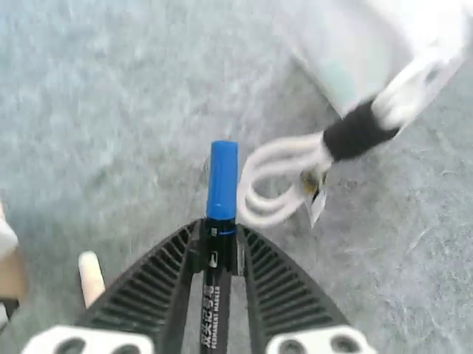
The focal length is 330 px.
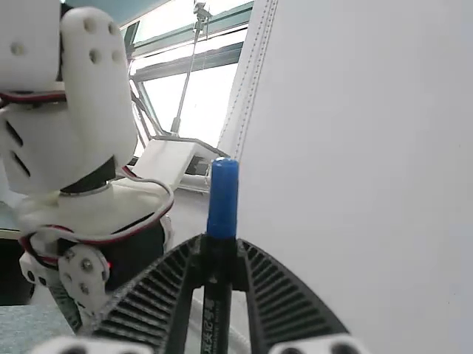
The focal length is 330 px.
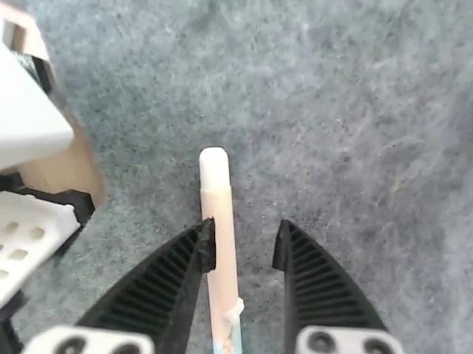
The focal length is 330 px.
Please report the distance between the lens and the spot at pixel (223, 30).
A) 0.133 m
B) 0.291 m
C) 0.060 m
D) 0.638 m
A) 0.133 m
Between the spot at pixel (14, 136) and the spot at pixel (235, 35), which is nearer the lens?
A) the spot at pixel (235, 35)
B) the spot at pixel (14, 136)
B) the spot at pixel (14, 136)
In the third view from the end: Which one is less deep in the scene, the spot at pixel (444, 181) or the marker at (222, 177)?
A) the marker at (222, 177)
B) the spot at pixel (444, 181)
A) the marker at (222, 177)
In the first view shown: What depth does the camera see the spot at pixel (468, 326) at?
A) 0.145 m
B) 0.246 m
B) 0.246 m
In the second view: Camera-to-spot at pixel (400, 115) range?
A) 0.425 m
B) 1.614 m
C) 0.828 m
A) 0.425 m
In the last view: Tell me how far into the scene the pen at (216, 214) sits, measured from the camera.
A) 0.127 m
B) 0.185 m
A) 0.127 m
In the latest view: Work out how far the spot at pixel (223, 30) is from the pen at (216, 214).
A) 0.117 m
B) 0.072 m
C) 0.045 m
B) 0.072 m
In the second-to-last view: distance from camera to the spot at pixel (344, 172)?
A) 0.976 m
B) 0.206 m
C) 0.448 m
C) 0.448 m
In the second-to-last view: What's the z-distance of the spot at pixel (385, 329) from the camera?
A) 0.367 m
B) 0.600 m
A) 0.367 m
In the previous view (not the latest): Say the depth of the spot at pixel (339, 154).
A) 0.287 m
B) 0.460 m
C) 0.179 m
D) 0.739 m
B) 0.460 m
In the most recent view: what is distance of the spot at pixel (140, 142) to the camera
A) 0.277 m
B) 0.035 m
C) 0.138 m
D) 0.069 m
C) 0.138 m
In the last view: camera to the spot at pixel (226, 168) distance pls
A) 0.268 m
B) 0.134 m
B) 0.134 m
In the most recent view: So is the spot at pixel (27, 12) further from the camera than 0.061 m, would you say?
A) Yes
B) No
A) Yes
